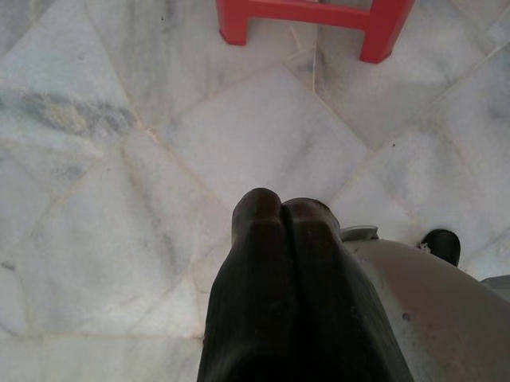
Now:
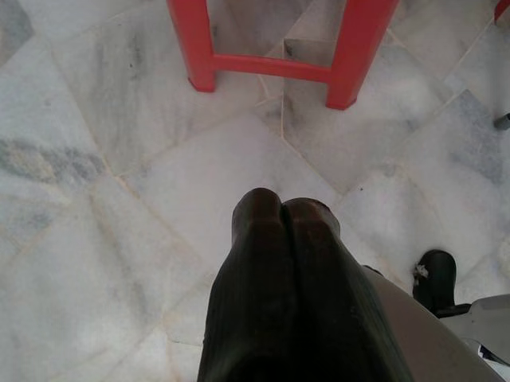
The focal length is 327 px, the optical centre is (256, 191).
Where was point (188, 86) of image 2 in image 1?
[219, 39]
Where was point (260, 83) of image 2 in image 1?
[292, 36]
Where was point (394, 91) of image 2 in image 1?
[432, 44]
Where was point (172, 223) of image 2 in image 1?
[201, 176]
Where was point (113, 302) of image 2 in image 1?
[143, 253]
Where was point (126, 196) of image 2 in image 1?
[156, 149]
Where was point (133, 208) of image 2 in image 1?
[163, 161]
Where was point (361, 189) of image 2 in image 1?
[393, 145]
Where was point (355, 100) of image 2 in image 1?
[390, 53]
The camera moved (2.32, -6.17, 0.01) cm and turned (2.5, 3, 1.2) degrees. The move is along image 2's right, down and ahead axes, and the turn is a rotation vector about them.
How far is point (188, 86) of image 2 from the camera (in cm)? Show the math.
Same point in image 1: (219, 39)
Lens distortion: small
With the camera's turn undone = (219, 39) rotated by (-2.5, -3, -1.2) degrees = (199, 56)
Parallax in y = 56 - 86 = -30 px
Pixels from centre = 56 - 191 = -135 px
Depth = (focal length * move down - pixels from centre * move ahead) / parallax = (327 * (-6.17) - (-135) * 0.01) / (-30) = (-2017.59 - (-1.35)) / (-30) = -2016.24 / (-30) = 67.2 cm
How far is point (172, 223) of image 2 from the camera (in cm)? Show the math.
Same point in image 1: (201, 176)
Lens distortion: small
With the camera's turn undone = (201, 176) rotated by (-2.5, -3, -1.2) degrees = (183, 192)
Parallax in y = 192 - 223 = -31 px
Pixels from centre = 192 - 191 = 1 px
Depth = (focal length * move down - pixels from centre * move ahead) / parallax = (327 * (-6.17) - 1 * 0.01) / (-31) = (-2017.59 - 0.01) / (-31) = -2017.6 / (-31) = 65.1 cm
